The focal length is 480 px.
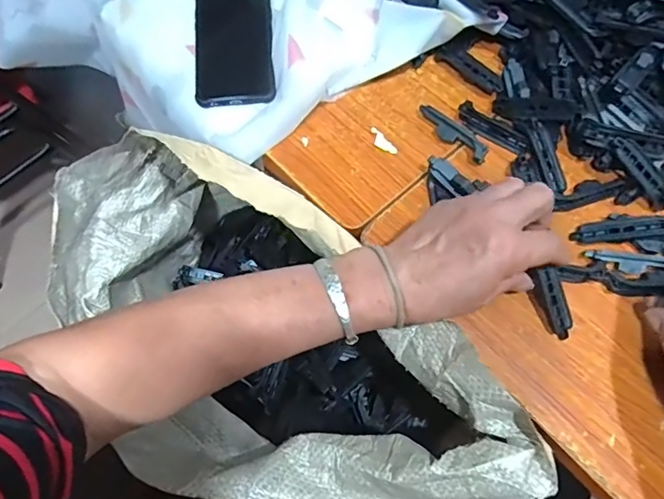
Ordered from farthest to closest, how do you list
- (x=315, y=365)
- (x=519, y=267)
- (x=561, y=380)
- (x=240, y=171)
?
(x=315, y=365) → (x=240, y=171) → (x=561, y=380) → (x=519, y=267)

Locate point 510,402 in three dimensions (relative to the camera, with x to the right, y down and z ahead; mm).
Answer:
(120, 104, 323)

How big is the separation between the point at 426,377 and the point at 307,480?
0.119 metres

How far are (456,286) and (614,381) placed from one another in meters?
0.157

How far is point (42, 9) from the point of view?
1.773ft

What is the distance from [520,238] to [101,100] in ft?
3.189

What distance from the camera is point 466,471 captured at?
317mm

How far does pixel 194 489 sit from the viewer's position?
0.339 meters

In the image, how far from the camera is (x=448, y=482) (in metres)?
0.322

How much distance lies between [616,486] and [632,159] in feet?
0.814

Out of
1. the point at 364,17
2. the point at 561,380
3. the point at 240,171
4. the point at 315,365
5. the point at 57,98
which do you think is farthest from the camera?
the point at 57,98

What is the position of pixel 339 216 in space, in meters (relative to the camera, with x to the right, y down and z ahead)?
(0.007, -0.028, 0.417)

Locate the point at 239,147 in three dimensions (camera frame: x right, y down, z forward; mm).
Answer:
(-85, -92, 444)

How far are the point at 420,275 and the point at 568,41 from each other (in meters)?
0.264

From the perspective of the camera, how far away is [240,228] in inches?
23.32

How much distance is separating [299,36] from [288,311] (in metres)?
0.268

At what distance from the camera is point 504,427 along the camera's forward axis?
335 mm

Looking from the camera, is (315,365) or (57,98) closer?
(315,365)

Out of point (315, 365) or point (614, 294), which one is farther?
point (315, 365)

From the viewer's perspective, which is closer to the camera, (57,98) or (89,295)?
(89,295)

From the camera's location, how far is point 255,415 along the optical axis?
449 millimetres

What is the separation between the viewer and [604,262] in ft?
1.255

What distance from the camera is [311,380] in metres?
0.443
